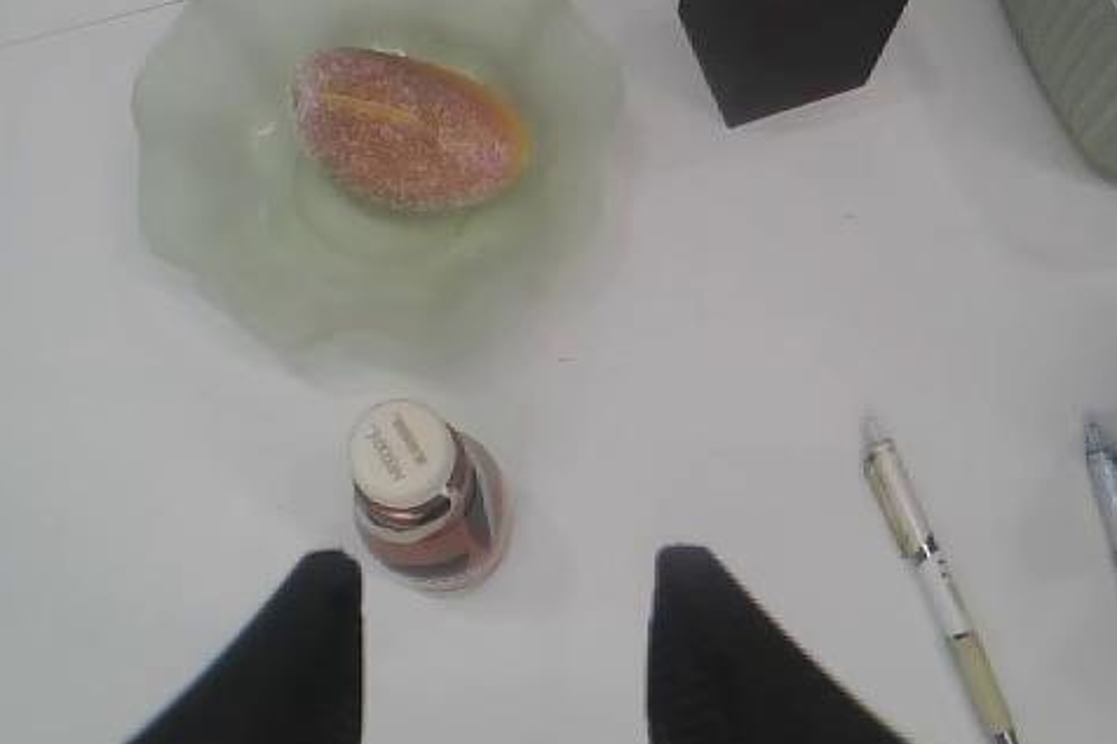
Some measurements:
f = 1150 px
<question>How much distance lies between the bread at [402, 130] and the pen holder at [777, 50], point to point? Tell me briefly.</question>
<answer>The distance from the bread at [402, 130] to the pen holder at [777, 50] is 16.5 centimetres.</answer>
<question>length the bread please
Tell me briefly.</question>
<answer>The maximum extent of the bread is roughly 10.7 centimetres.</answer>
<question>how wide would u say the bread is
Tell me briefly.</question>
<answer>Measured across, the bread comes to 6.6 centimetres.</answer>
